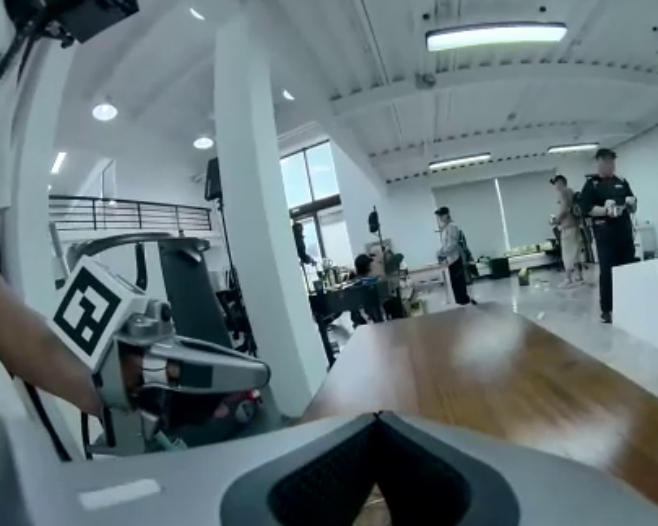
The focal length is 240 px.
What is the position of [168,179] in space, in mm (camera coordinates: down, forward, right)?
(-2244, 6083, -4279)

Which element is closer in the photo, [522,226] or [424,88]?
[424,88]

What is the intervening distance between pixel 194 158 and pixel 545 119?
7974 mm

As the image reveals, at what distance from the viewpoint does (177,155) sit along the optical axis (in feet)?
19.79

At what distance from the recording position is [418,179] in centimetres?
516.9

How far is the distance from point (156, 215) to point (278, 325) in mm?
6379

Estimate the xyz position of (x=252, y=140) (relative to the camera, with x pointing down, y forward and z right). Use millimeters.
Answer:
(-590, 1151, -379)

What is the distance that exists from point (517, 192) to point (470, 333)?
5.35 m

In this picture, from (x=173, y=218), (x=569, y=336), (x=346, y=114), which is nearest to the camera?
(x=569, y=336)

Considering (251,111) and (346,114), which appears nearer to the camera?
(251,111)

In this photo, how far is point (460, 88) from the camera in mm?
2158

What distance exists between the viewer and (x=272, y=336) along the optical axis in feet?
3.82

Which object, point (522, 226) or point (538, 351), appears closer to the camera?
point (538, 351)

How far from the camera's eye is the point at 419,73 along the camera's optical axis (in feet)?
7.26

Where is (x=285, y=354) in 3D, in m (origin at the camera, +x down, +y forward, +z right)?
(0.437, 1.145, -0.222)

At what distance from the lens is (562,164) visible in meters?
3.72

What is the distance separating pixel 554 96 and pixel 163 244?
15.115ft

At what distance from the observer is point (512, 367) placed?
37.3 centimetres

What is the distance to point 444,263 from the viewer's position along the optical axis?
3.23 metres

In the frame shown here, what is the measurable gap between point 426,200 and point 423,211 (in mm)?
268

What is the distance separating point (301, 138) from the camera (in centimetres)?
631.9

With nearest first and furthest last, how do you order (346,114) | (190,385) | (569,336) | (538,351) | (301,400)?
(190,385) → (538,351) → (301,400) → (569,336) → (346,114)

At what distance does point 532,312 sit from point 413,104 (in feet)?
10.12
